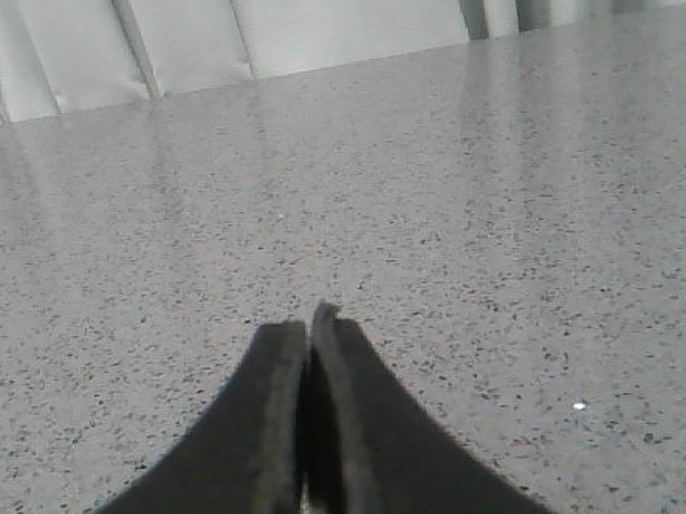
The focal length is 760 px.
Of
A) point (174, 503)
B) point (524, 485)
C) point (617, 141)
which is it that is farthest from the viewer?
point (617, 141)

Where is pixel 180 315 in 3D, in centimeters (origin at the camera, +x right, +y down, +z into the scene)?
(-6.9, 2.5, 32.2)

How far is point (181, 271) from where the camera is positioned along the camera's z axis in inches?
14.11

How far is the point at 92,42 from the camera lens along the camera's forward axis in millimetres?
652

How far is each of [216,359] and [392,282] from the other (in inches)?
3.11

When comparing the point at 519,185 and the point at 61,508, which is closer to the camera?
the point at 61,508

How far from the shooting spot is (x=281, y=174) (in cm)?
45.1

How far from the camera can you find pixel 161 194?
1.497ft

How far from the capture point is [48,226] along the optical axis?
0.438 meters

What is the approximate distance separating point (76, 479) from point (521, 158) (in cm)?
27.5

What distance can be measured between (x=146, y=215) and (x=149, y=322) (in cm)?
12.2

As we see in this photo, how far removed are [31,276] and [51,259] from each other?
0.018 metres

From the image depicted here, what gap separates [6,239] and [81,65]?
0.285 m

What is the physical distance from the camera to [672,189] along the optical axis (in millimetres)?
350

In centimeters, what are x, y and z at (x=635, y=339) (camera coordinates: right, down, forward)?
(9.6, 2.7, 25.9)

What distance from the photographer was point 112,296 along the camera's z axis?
34.8 cm

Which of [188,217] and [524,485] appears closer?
[524,485]

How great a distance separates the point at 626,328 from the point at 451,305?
0.062 metres

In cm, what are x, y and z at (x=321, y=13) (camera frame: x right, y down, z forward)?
(-1.9, -21.4, 65.4)

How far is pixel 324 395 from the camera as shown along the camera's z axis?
10.1cm

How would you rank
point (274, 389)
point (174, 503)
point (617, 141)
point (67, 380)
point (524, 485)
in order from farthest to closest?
point (617, 141) > point (67, 380) > point (524, 485) > point (274, 389) > point (174, 503)

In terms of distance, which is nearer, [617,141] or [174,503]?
[174,503]

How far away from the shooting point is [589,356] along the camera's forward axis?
0.256 m
